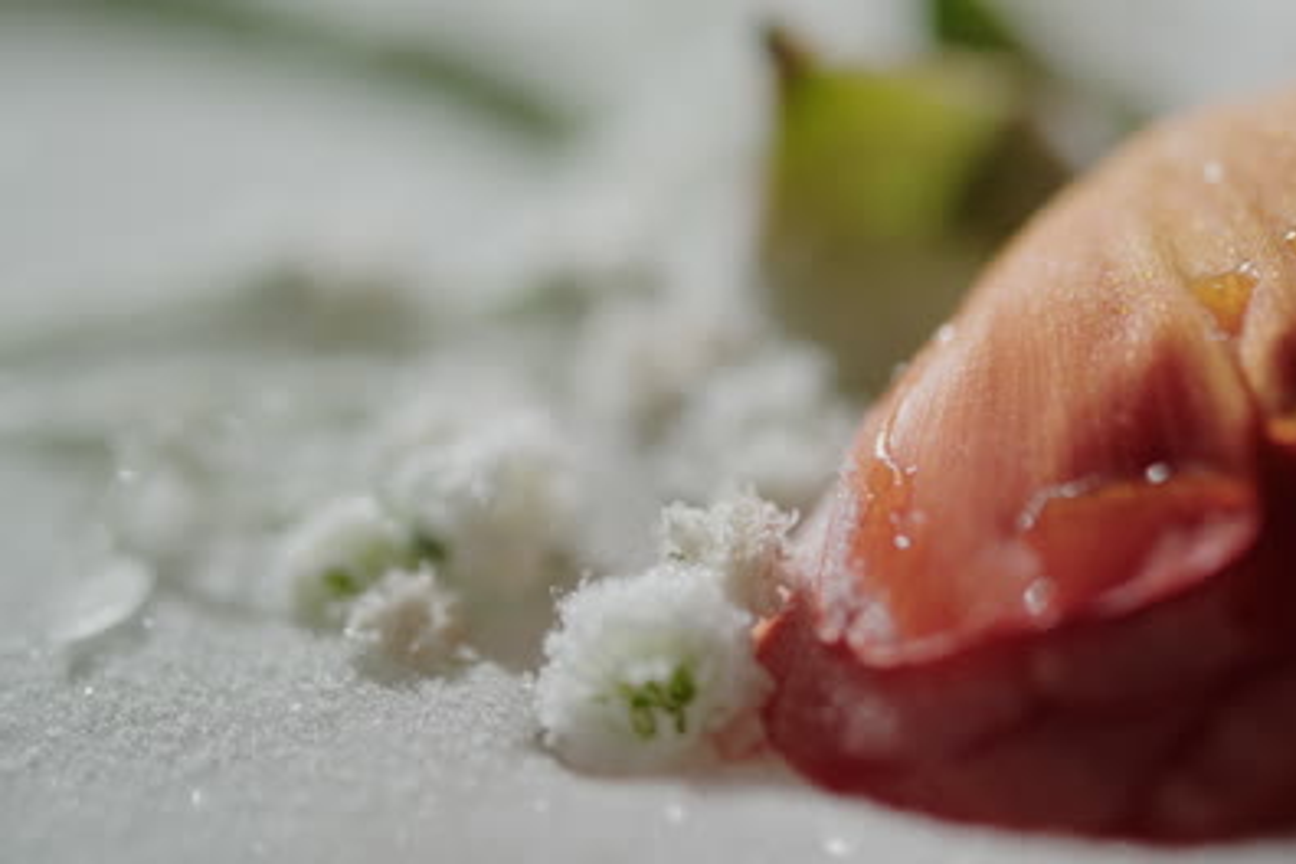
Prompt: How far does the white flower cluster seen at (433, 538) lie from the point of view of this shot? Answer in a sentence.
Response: Relative to the camera, the white flower cluster seen at (433, 538) sits at a depth of 10.0 cm.

